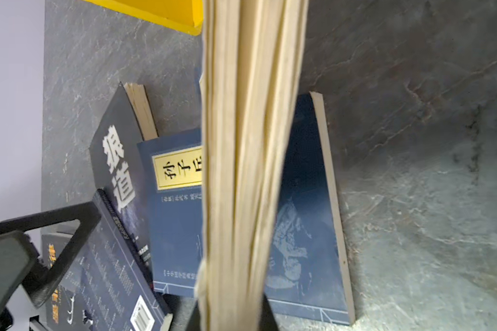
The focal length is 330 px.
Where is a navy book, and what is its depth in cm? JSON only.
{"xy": [309, 289], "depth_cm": 20.3}
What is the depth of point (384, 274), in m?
0.180
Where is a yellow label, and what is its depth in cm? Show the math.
Pixel: (177, 167)
Opposite edges: (176, 151), (182, 187)
Span in the image = √((182 - 176)² + (187 - 151)²) = 36 px
Physical span ≈ 2.9 cm
Distance = focal length × physical span / span in the image = 330 × 2.9 / 36 = 26.6 cm
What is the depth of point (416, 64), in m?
0.174
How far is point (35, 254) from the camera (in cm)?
14.9
